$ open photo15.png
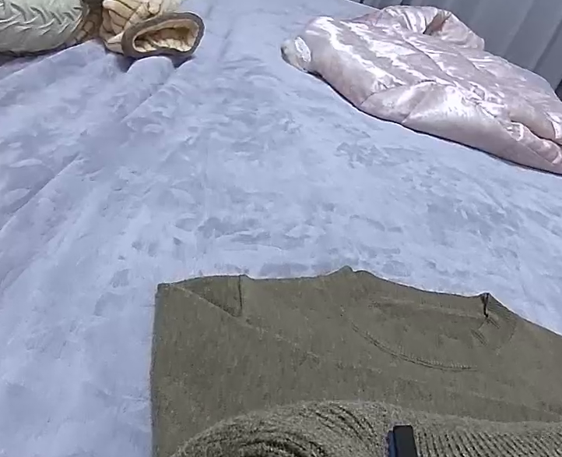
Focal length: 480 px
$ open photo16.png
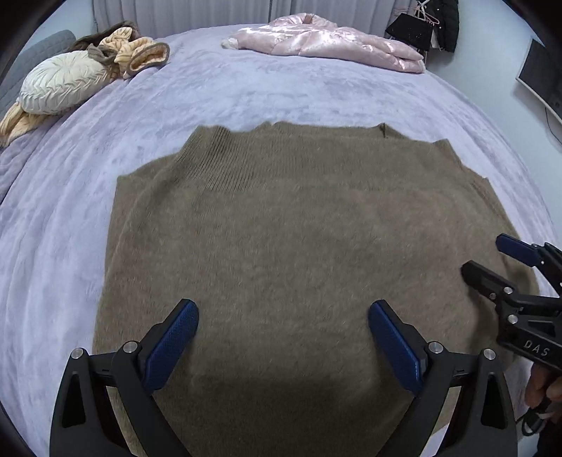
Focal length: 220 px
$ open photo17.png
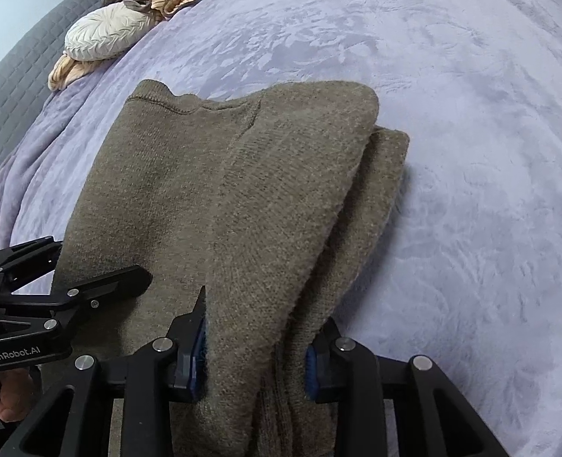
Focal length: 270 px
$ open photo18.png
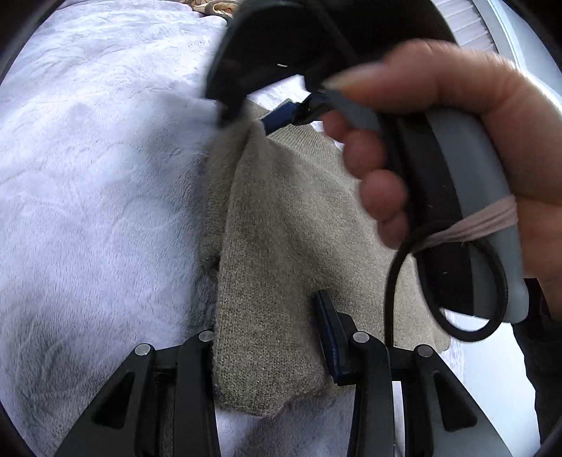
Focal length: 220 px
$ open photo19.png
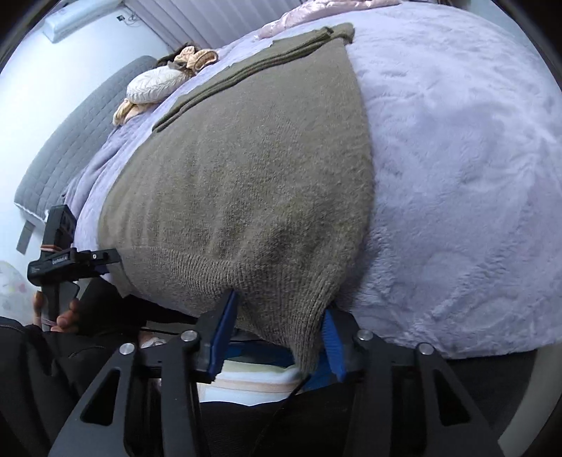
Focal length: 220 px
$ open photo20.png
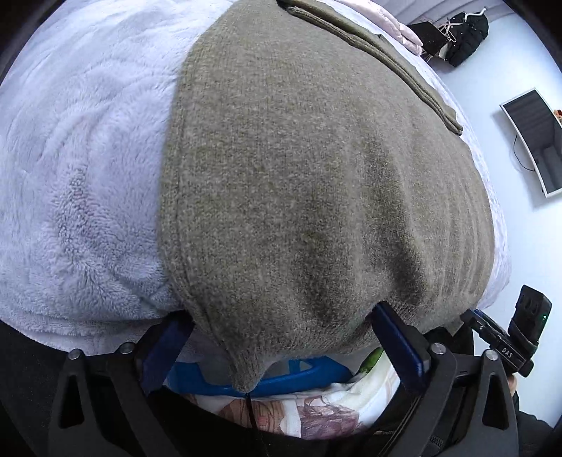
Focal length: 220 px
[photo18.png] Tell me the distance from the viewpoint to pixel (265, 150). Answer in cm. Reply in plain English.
From the lens, pixel (265, 150) is about 14.5 cm away.
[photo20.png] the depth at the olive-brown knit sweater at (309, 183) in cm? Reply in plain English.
The estimated depth of the olive-brown knit sweater at (309, 183) from the camera is 6.7 cm.
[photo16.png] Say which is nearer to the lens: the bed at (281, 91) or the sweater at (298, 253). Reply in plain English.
Checking the bed at (281, 91) against the sweater at (298, 253), the one with less depth is the sweater.
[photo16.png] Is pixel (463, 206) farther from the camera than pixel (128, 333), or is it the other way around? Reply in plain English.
Given pixel (463, 206) and pixel (128, 333), the farther one from the lens is pixel (463, 206).
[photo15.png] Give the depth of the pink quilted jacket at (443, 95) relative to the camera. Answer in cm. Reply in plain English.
The pink quilted jacket at (443, 95) appears at a camera distance of 72.8 cm.
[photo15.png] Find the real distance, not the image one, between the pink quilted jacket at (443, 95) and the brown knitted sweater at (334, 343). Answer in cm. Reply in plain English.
From the pink quilted jacket at (443, 95) to the brown knitted sweater at (334, 343) it is 52.8 cm.
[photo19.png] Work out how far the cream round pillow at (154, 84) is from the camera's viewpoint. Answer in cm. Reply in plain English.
The estimated depth of the cream round pillow at (154, 84) from the camera is 71.4 cm.
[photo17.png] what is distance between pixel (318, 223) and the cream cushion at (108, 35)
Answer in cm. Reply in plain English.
Measured point to point, pixel (318, 223) and the cream cushion at (108, 35) are 92.5 cm apart.
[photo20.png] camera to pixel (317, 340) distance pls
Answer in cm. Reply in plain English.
The image puts pixel (317, 340) at a depth of 8.4 cm.
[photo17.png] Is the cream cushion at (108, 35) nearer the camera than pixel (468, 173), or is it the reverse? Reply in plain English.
Weighing the cream cushion at (108, 35) against pixel (468, 173) for camera distance, the nearer is pixel (468, 173).
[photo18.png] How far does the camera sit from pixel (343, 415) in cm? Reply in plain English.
Pixel (343, 415) has a depth from the camera of 10.2 cm.
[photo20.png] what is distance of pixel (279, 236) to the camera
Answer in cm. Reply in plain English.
Measured from the camera, pixel (279, 236) is 6.8 cm away.
